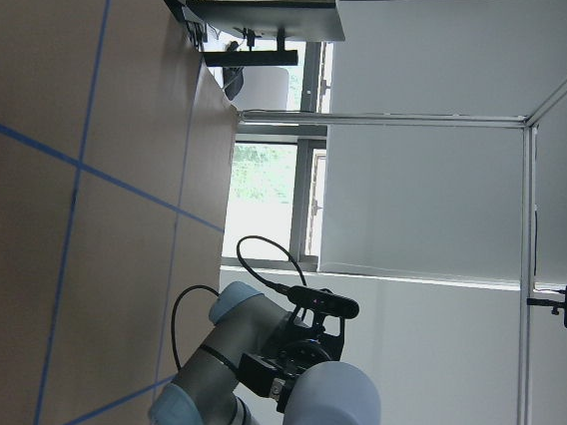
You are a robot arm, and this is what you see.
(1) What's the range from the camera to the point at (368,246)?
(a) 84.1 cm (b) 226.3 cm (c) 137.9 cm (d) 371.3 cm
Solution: b
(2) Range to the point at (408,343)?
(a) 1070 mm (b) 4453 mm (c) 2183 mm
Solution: c
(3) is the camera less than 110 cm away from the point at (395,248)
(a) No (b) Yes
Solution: a
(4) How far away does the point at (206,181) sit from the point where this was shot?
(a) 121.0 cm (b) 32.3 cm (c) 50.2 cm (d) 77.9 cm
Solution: a
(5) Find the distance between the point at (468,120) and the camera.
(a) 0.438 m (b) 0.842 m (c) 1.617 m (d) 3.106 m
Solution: c
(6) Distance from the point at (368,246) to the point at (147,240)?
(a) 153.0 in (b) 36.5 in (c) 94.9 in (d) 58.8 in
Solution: d
